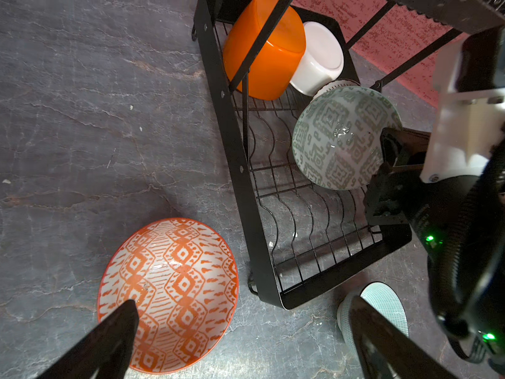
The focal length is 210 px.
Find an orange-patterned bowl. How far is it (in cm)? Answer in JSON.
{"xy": [169, 295], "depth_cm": 22.4}
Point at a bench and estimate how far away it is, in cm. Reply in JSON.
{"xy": [41, 131], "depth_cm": 23.0}
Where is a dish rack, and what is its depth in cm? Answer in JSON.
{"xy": [231, 137], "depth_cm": 26.9}
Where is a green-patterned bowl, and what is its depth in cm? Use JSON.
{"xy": [336, 137], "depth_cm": 29.5}
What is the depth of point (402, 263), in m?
0.437
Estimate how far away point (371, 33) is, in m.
0.536
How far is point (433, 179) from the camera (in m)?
0.162
